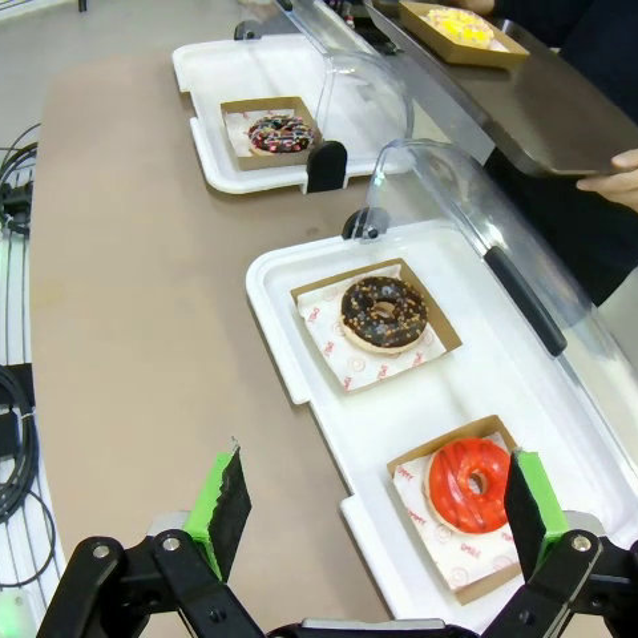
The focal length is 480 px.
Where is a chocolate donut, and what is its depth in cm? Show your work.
Pixel: (384, 311)
Edges: (342, 315), (425, 315)
Apparent size = 425 - 342 = 83 px
Physical size ~ 9.0 cm
Depth = focal length * physical size / apparent size = 480 * 9.0 / 83 = 52.0 cm
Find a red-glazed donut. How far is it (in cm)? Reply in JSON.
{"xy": [467, 461], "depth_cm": 42.3}
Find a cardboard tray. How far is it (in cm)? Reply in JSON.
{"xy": [293, 103], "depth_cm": 68.8}
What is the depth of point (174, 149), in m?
0.628
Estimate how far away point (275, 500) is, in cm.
41.0
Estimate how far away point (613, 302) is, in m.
1.944
